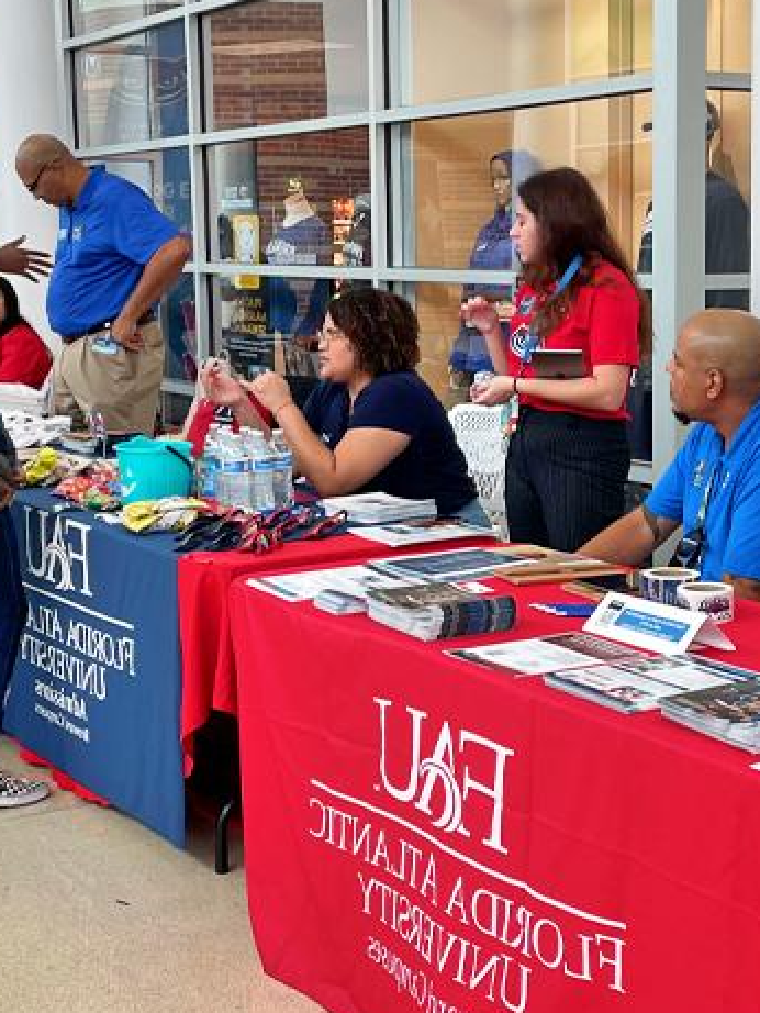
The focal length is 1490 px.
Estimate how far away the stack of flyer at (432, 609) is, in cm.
227.9
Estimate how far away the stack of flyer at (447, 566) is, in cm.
269.9
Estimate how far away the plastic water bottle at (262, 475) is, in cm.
327.5
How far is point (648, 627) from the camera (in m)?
2.203
